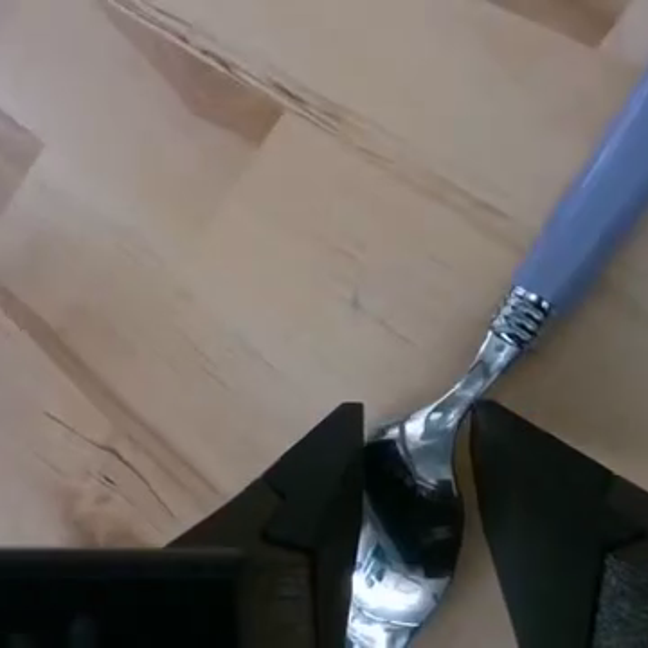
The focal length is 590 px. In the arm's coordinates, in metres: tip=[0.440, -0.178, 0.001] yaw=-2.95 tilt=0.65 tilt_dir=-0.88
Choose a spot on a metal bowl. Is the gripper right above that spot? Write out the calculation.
Metal bowl: pixel (400, 522)
Going straight down, the gripper lands at: (425, 431)
Offset right in the image ≈ -0.003 m
Offset up in the image ≈ -0.016 m
Image right, in the arm's axes = (cos(yaw), sin(yaw)) = (cos(-2.95), sin(-2.95)) = (-0.982, -0.190)
Image up, in the arm's axes = (-sin(yaw), cos(yaw)) = (0.190, -0.982)
Move = offset right × image right + offset up × image up = -0.003 × (-0.982, -0.190) + (-0.016) × (0.190, -0.982) = (0.000, 0.016) m
New position = tip + move = (0.440, -0.178) + (0.000, 0.016) = (0.440, -0.162) m
Length of the move = √(0.000² + 0.016²) = 0.016 m
Lined up (within 0.02 m)? 0.016 < 0.02, so yes
